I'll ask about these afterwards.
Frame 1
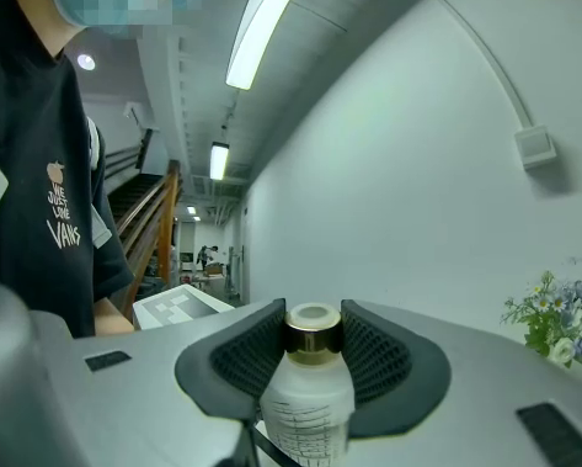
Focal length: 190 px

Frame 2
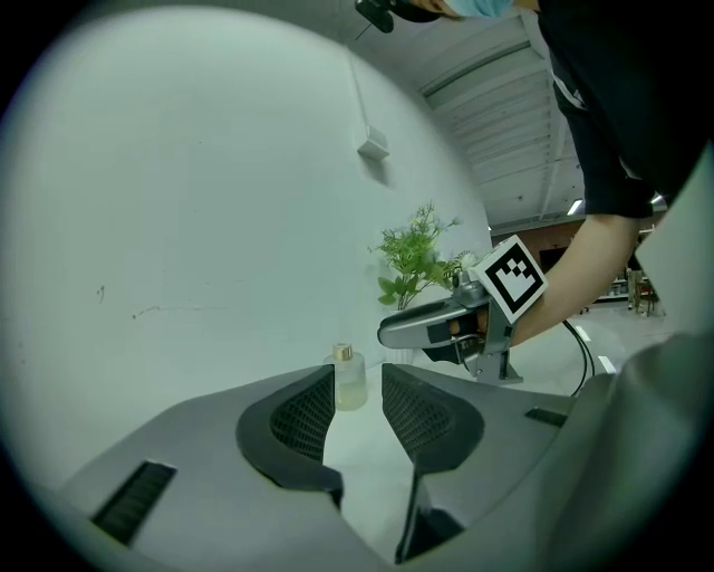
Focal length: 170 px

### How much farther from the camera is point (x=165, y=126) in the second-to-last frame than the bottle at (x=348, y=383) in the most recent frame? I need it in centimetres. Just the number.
176.7

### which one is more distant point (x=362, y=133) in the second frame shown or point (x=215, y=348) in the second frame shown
point (x=362, y=133) in the second frame shown

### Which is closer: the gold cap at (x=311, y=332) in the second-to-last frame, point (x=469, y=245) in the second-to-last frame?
gold cap at (x=311, y=332) in the second-to-last frame

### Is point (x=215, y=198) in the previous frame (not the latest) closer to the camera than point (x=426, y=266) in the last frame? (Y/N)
N

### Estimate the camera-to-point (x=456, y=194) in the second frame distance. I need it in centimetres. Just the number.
96.8

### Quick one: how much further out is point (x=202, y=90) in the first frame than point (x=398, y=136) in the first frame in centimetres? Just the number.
106.6

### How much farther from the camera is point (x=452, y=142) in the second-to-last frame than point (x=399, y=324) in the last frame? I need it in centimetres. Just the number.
22.8

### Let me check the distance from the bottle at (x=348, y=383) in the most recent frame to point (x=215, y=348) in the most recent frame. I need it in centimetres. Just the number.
21.0

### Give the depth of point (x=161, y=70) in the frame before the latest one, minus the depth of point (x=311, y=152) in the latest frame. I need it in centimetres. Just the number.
79.7

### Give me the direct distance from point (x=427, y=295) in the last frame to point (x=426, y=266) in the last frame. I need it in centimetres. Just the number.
26.8

